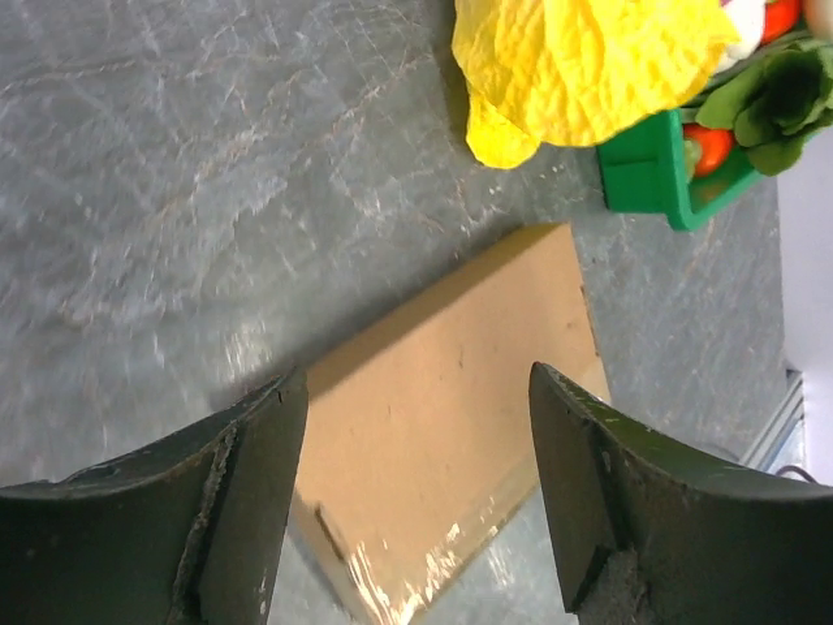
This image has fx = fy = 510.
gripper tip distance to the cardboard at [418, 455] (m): 0.100
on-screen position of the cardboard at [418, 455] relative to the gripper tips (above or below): below
